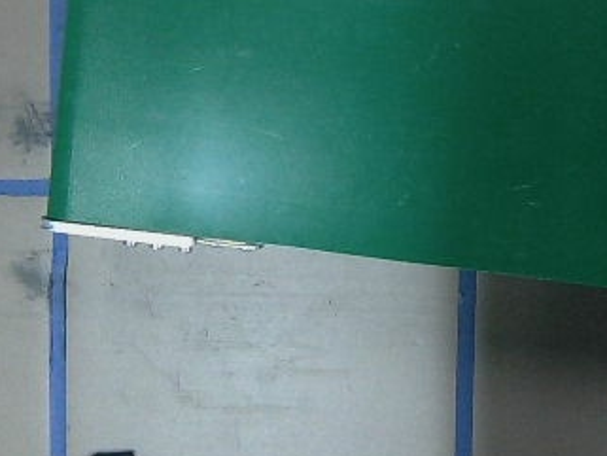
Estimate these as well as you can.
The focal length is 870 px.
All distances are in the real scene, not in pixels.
| the spot at x=195, y=133 ↔ the spot at x=602, y=241 distance | 20.9cm |
| Euclidean distance the spot at x=69, y=335 to the spot at x=282, y=447 | 14.4cm |
| deeper object, the spot at x=133, y=369 vs the spot at x=602, y=241 | the spot at x=133, y=369 |
| point-to-point distance the spot at x=133, y=369–the spot at x=543, y=55 | 30.0cm |
